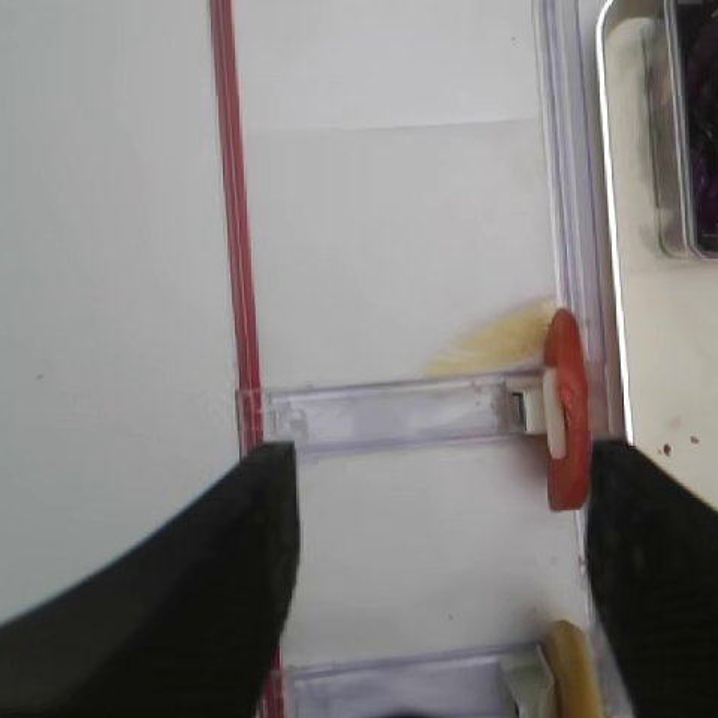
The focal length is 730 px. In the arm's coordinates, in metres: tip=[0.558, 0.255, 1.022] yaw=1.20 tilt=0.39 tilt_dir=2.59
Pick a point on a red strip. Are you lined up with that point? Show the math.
Red strip: pixel (223, 33)
Where the gripper would land: (402, 383)
Gap right in the picture ≈ -0.087 m
Gap up in the picture ≈ 0.174 m
Picture right, in the arm's axes = (cos(yaw), sin(yaw)) = (cos(1.20), sin(1.20)) = (0.362, 0.932)
Picture up, in the arm's axes = (-sin(yaw), cos(yaw)) = (-0.932, 0.362)
Move = gap right × picture right + gap up × picture up = -0.087 × (0.362, 0.932) + 0.174 × (-0.932, 0.362) = (-0.194, -0.018) m
Target = tip + move = (0.558, 0.255) + (-0.194, -0.018) = (0.364, 0.237) m
Distance to move = √((-0.194)² + (-0.018)²) = 0.195 m
Lined up (within 0.02 m)? 0.195 ≥ 0.02, so no
